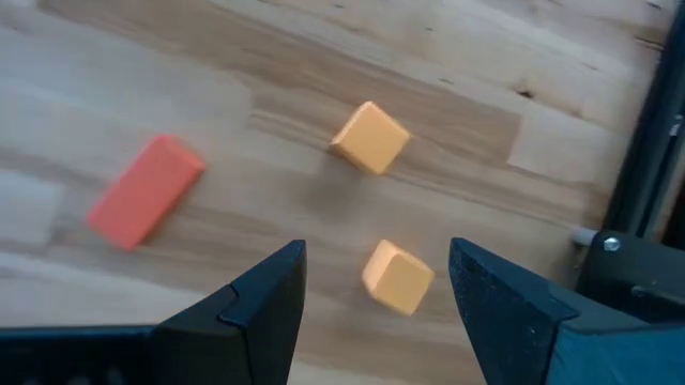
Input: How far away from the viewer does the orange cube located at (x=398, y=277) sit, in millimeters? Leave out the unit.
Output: 204
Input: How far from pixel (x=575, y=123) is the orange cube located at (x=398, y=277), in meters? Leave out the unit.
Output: 0.165
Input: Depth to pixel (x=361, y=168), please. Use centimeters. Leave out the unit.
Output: 21.2
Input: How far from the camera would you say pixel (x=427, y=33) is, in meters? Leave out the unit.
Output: 0.217
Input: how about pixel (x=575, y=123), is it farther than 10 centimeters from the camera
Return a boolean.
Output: true
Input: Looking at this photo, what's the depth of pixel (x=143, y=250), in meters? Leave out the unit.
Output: 0.204
